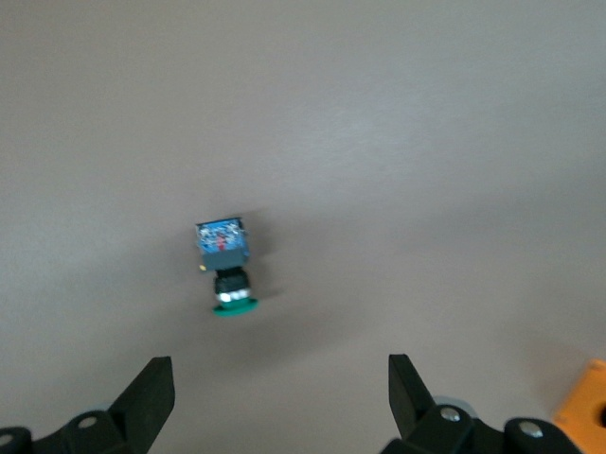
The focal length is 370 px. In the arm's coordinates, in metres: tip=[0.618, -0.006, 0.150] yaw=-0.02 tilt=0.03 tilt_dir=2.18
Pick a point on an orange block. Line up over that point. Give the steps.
Orange block: pixel (579, 416)
Spot straight below the gripper: (294, 280)
Gap right in the picture ≈ 0.247 m
Gap up in the picture ≈ -0.119 m
Picture right, in the arm's axes = (cos(yaw), sin(yaw)) = (cos(-0.02), sin(-0.02)) = (1.000, -0.020)
Picture up, in the arm's axes = (-sin(yaw), cos(yaw)) = (0.020, 1.000)
Move = gap right × picture right + gap up × picture up = 0.247 × (1.000, -0.020) + (-0.119) × (0.020, 1.000) = (0.245, -0.124) m
New position = tip + move = (0.618, -0.006) + (0.245, -0.124) = (0.863, -0.130) m
Length of the move = √(0.245² + (-0.124)²) = 0.275 m
Lined up to begin with (within 0.02 m)? 0.275 ≥ 0.02, so no
